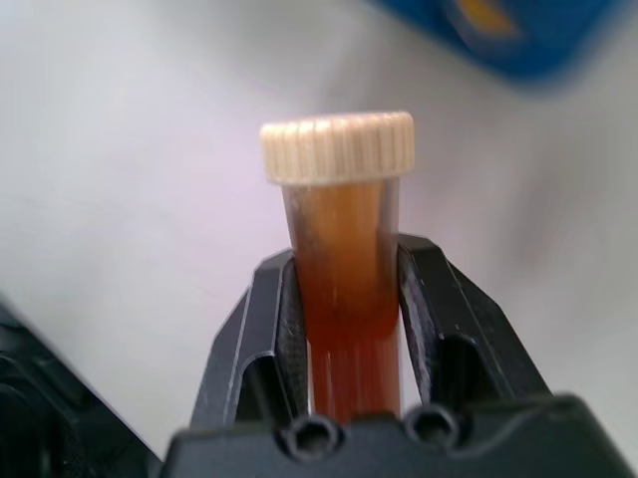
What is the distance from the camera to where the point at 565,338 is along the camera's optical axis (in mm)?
142

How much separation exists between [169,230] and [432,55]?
0.467 ft

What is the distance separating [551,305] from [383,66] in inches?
4.59

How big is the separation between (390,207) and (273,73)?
0.12 meters

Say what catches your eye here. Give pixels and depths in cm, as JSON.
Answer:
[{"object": "held tube", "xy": [340, 229], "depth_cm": 8.0}]

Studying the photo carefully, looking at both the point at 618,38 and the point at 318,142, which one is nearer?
the point at 318,142

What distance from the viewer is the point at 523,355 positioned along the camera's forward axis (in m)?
0.06

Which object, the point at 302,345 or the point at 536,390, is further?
the point at 302,345

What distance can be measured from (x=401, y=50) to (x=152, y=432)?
0.702 ft

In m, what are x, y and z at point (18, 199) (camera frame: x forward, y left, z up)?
(0.218, 0.166, 0.022)

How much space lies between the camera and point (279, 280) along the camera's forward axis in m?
0.08

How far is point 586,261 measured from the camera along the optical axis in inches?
5.62

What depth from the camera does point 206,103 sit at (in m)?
0.19

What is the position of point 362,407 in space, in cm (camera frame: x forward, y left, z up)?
(9.5, -1.2, -4.1)

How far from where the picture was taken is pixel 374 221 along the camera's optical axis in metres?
0.08

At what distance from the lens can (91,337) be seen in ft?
0.67

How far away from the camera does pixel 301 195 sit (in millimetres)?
80
